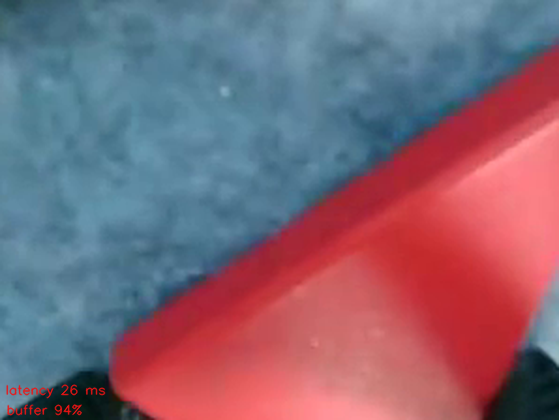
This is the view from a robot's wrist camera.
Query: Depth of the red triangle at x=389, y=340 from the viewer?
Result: About 4.0 in.
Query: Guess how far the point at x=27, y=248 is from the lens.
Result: Maybe 4.1 in.
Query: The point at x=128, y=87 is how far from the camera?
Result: Close to 3.6 in.
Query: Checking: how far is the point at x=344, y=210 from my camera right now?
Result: That's 3.8 in.
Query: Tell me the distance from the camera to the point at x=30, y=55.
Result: That's 3.5 in.
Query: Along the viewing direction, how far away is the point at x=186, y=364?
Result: Somewhere near 3.9 in.
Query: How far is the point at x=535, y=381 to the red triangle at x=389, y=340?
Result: My estimate is 0.8 in.
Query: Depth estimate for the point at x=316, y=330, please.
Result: Close to 3.9 in.
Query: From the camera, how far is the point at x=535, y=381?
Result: Estimated at 4.2 in.
